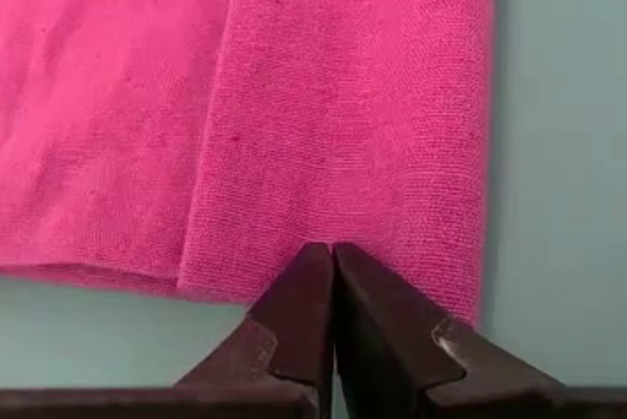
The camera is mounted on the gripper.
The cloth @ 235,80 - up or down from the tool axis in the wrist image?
Direction: up.
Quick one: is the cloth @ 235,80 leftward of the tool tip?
Yes.
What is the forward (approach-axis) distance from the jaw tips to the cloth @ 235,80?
The cloth @ 235,80: 0.035 m.
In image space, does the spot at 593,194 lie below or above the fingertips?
In the 2D image, the spot at 593,194 is above the fingertips.
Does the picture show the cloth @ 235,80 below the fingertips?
No.
